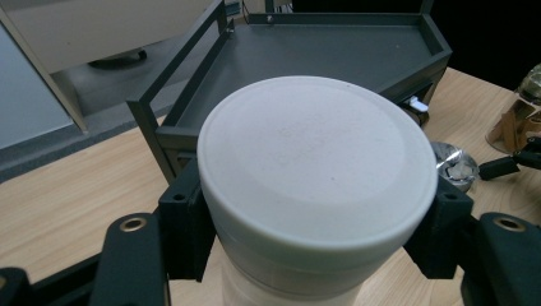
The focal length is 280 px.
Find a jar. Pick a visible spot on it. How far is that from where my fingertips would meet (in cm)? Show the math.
Where the fingertips would meet: pixel (294, 171), depth ≈ 11.4 cm
Jar: pixel (315, 171), depth ≈ 6.5 cm
Forward = object depth - fingertip depth = 6.5 - 11.4 = -4.9 cm
Right of the fingertips ≈ 0.1 cm
Down from the fingertips ≈ -0.3 cm
Total distance = sqrt(forward^2 + right^2 + down^2) = sqrt((-4.9)^2 + 0.1^2 + (-0.3)^2) = 4.9 cm
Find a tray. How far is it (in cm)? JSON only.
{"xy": [332, 54], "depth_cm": 36.7}
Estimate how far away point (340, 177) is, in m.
0.064
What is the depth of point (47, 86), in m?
1.167
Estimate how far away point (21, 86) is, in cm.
111.4
